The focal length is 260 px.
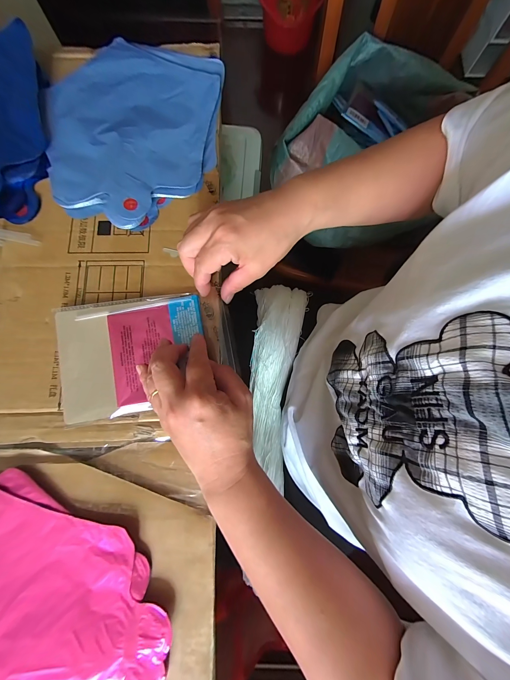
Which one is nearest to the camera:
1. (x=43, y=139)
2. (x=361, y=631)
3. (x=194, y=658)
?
(x=361, y=631)

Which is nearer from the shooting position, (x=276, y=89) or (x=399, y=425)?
(x=399, y=425)

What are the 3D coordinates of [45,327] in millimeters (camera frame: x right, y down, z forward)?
(-225, -14, 282)

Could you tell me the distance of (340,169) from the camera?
0.25m

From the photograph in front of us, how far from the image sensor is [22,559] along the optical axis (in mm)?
238

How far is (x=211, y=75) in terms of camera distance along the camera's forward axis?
0.34m

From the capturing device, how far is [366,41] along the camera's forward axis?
49.6 centimetres

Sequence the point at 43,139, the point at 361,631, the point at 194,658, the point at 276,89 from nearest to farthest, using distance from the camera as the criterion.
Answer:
the point at 361,631 → the point at 194,658 → the point at 43,139 → the point at 276,89

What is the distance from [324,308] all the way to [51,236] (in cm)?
38.8

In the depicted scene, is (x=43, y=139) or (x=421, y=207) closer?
(x=421, y=207)

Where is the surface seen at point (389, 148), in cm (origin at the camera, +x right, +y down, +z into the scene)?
(13.0, -18.5, 25.4)

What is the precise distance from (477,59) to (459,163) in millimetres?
2030

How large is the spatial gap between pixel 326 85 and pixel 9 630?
854 millimetres

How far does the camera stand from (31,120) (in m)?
0.31

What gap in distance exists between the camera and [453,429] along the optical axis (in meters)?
0.15

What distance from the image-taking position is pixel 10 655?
222 mm

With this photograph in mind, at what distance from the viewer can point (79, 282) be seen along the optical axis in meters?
0.29

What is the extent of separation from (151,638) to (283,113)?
2.27 metres

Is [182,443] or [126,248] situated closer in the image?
[182,443]

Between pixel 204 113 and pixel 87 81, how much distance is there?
6.50 inches

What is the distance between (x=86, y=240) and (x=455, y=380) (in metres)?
0.37

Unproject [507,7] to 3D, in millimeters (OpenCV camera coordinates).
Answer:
(1155, -1523, 1206)

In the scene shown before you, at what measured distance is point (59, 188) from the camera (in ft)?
1.01
